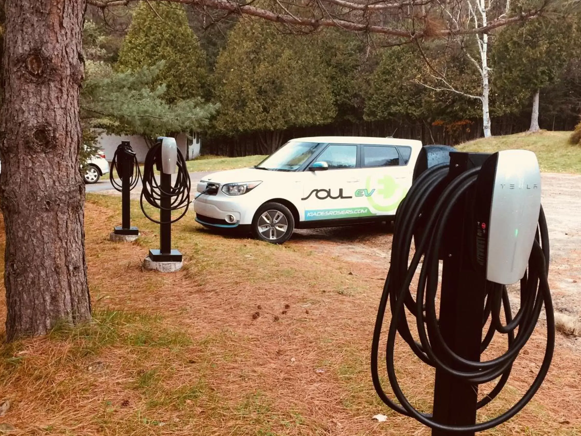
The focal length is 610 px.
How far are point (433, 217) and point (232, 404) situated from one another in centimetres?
190

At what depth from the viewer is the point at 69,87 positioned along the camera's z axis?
12.8 feet

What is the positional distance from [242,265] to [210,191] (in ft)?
9.35

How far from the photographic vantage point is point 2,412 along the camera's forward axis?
10.2ft

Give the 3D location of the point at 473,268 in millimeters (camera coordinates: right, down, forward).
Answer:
(556, 153, 1834)

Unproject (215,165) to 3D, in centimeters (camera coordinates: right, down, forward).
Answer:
(-316, -221, 2618)

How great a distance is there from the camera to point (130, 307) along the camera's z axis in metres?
4.91

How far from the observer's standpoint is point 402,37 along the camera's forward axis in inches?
260

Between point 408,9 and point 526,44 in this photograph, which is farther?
point 526,44

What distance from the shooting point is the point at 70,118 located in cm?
390

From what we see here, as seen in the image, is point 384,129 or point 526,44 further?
point 384,129

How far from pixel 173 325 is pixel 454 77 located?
2883 centimetres

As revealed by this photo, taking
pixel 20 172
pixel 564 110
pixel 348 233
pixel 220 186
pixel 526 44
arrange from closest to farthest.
pixel 20 172 → pixel 220 186 → pixel 348 233 → pixel 526 44 → pixel 564 110

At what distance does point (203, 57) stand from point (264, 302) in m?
31.7

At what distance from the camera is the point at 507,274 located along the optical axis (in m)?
1.72

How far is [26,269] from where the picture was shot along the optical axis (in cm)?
382

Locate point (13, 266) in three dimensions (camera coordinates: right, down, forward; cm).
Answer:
(-170, 30, 383)

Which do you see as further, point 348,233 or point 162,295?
point 348,233

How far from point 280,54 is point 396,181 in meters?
24.9

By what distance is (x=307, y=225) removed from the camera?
9.34 meters

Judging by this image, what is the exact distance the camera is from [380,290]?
6.15 metres

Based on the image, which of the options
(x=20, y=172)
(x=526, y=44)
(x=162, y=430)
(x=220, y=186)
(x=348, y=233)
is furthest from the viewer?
(x=526, y=44)

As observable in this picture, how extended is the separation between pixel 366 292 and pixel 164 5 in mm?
8785
